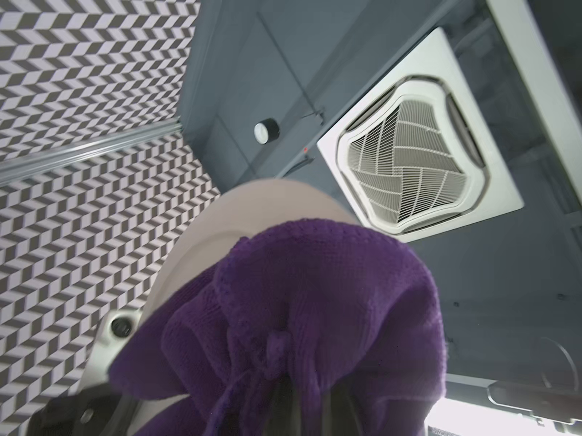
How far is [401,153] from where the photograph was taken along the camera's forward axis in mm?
1053

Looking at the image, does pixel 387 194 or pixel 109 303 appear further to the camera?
pixel 387 194

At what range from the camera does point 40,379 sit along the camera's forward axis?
49.0 cm

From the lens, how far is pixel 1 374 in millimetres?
460

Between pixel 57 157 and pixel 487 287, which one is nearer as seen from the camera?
pixel 57 157

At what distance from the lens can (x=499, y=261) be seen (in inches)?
47.82

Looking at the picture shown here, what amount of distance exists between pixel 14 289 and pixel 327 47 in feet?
5.155

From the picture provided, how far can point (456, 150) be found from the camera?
3.054 feet

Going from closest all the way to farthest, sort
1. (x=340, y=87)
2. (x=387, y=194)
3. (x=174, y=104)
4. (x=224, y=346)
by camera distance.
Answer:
(x=224, y=346), (x=174, y=104), (x=387, y=194), (x=340, y=87)

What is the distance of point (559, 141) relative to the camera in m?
0.838

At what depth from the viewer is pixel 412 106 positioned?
0.964 metres

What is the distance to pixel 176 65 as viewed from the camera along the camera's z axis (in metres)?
0.595

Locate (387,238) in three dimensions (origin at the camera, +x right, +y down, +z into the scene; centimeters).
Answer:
(3.2, 0.7, 8.4)

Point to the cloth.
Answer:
(301, 321)

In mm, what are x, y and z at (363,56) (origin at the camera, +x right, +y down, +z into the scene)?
(370, -774, 1292)

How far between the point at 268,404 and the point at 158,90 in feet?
2.426

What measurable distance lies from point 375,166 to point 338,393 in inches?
46.04

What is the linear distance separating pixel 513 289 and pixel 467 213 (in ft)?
1.815
